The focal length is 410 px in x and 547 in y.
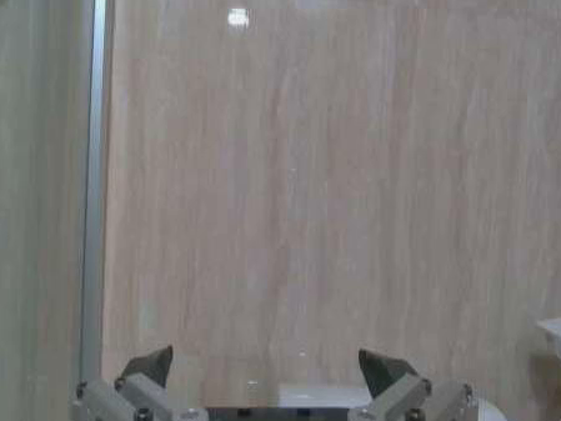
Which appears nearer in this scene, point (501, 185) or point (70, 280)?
point (70, 280)

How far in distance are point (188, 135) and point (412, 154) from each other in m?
0.47

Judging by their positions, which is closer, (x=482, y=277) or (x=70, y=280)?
(x=70, y=280)

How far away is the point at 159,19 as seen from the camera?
2.803 ft

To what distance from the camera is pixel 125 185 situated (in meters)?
0.83

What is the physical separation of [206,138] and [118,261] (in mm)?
269

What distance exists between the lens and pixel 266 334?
0.84 m

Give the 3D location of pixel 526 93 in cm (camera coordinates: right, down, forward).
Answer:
(51.5, -18.4, 89.3)

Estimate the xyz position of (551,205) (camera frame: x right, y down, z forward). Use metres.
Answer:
(0.568, -0.006, 0.889)

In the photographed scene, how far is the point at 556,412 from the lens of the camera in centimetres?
87.8

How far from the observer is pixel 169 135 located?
0.84 metres

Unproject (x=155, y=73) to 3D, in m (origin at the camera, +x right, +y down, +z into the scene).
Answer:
(-0.265, -0.217, 0.846)

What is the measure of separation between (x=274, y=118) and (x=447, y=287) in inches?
17.87

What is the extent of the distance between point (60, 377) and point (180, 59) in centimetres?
53.6

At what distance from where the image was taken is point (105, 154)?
2.661 ft

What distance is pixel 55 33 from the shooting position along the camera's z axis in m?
0.77

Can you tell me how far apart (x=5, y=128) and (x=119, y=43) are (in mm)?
254

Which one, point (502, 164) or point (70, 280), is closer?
point (70, 280)

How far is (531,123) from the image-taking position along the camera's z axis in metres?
0.89

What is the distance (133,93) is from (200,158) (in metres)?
0.18

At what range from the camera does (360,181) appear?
0.86 metres
